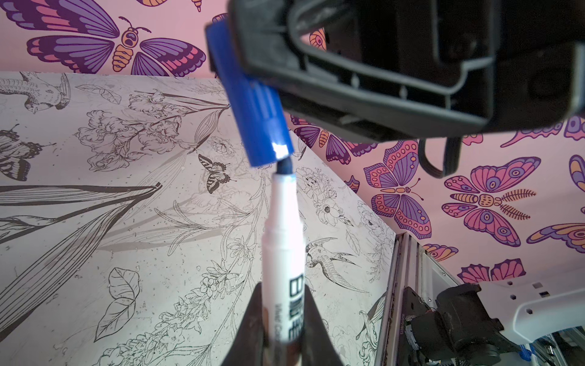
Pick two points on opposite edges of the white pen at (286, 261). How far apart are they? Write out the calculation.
Physical size ≈ 1.3 cm
Opposite edges: (262, 261), (305, 261)
Size in pixels = 305 - 262 = 43 px
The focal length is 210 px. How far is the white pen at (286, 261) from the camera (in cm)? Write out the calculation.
Depth = focal length × physical size / size in pixels = 210 × 1.3 / 43 = 6.3 cm
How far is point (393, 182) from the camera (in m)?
0.621
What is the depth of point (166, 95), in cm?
48.2
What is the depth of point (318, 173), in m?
0.602
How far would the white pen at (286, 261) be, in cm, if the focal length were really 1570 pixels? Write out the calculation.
Depth = focal length × physical size / size in pixels = 1570 × 1.3 / 43 = 47.5 cm
